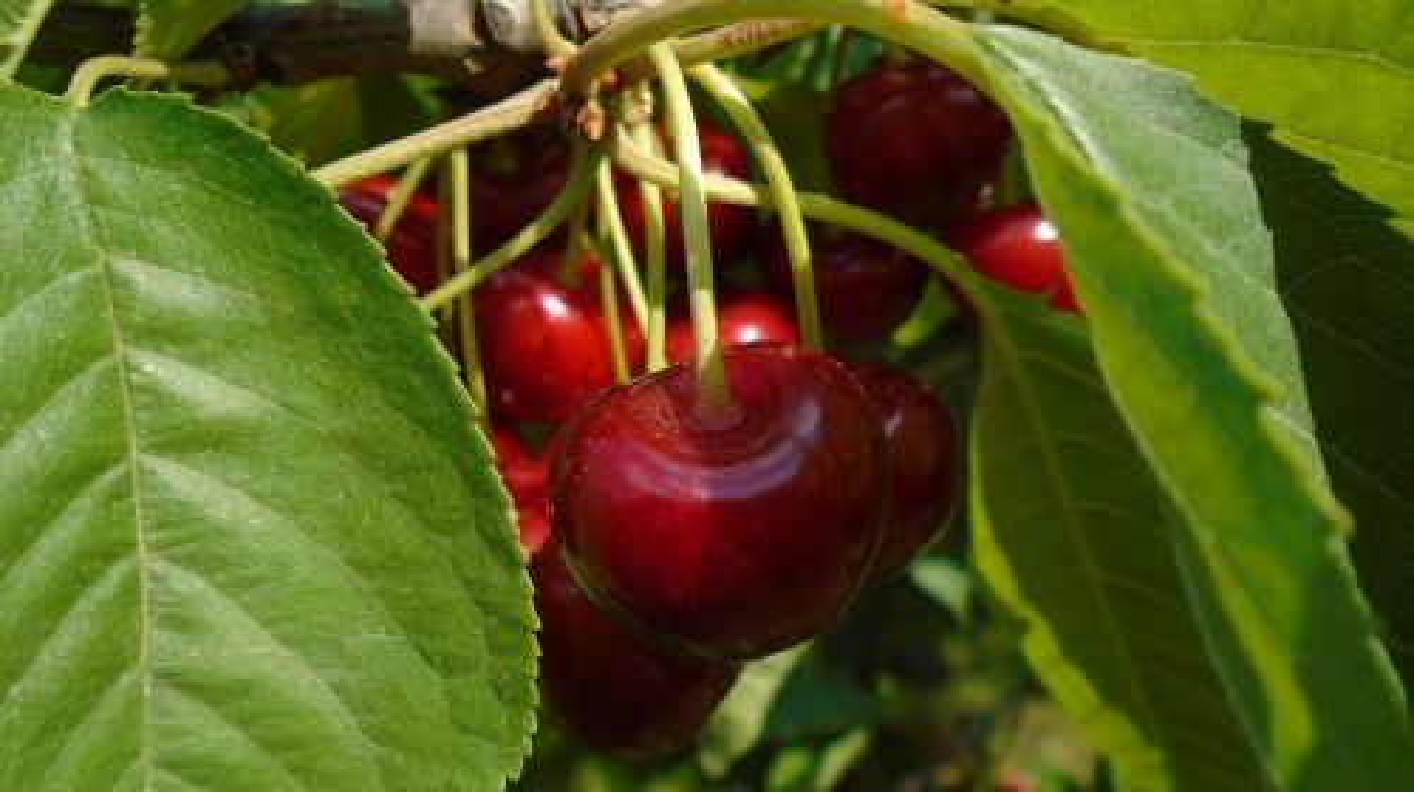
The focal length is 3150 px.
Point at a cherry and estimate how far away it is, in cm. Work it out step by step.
Pixel: (725, 502)
Edge pixels: (561, 538), (886, 462)
Size in pixels = √((886 - 561)² + (538 - 462)²) = 334 px
Real size ≈ 2.5 cm
Distance = focal length × real size / size in pixels = 3150 × 2.5 / 334 = 23.6 cm
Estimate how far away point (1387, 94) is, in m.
0.24
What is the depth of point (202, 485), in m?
0.23
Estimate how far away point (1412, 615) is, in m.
0.24
